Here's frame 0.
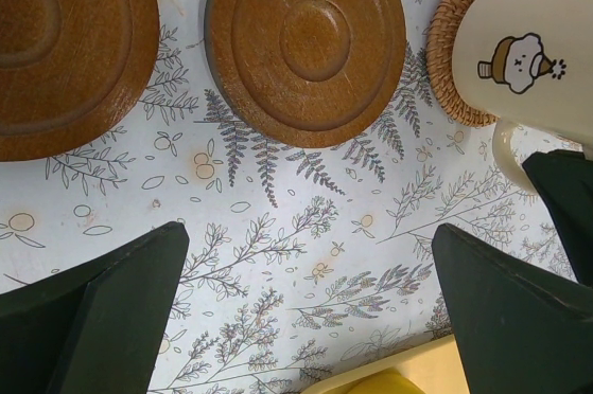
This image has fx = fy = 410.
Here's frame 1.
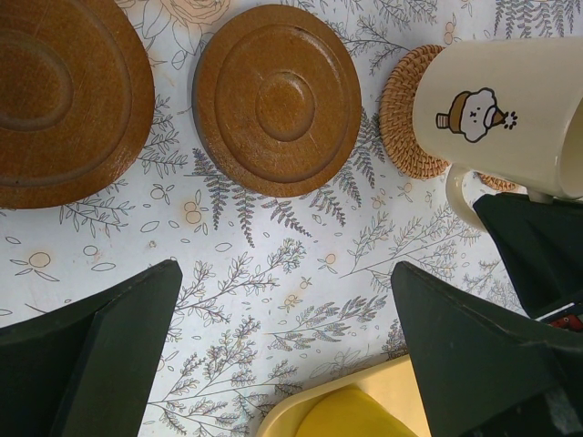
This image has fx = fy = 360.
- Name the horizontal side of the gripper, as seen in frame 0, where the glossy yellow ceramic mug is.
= right
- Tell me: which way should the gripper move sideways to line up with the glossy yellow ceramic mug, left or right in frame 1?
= right
